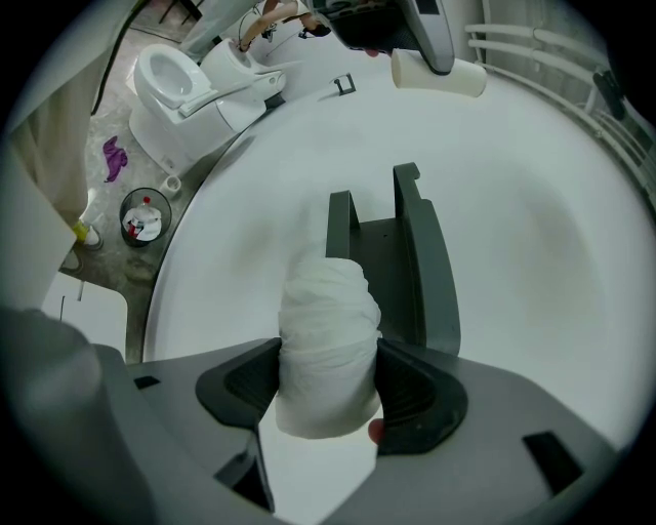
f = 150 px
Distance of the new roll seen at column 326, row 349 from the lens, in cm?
7.1 cm.
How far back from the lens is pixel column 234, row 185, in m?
0.488 m.
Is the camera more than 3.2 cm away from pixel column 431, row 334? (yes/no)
Yes.
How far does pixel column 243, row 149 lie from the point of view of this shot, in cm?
68.2 cm.
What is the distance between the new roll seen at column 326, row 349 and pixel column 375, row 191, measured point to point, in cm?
24.5 cm.
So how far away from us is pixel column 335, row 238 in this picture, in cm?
13.7 cm.
